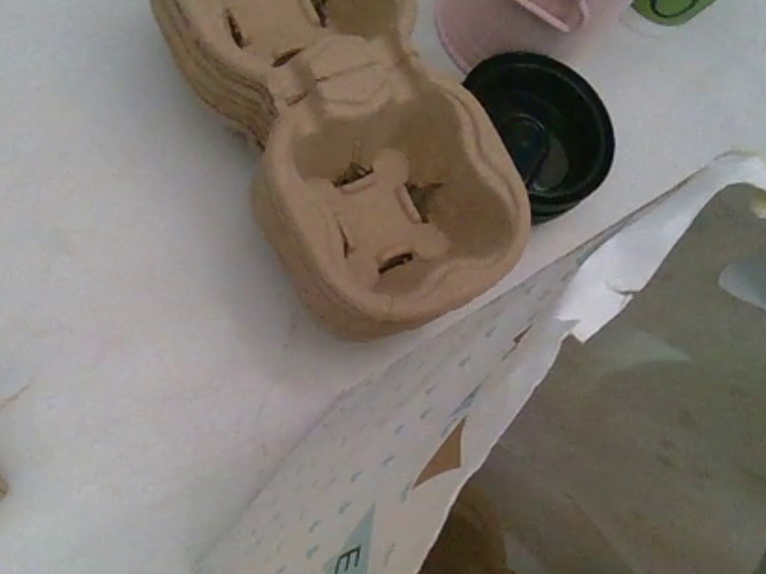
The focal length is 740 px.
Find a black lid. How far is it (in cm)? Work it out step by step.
Pixel: (548, 113)
Endpoints: (513, 53), (586, 197)
Size in pixels = √((586 - 513)² + (197 - 53)²) = 161 px
Physical size ≈ 8.7 cm
Depth = focal length × physical size / size in pixels = 740 × 8.7 / 161 = 40.0 cm
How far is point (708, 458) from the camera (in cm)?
21.0
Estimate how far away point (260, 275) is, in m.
0.37
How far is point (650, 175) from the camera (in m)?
0.46
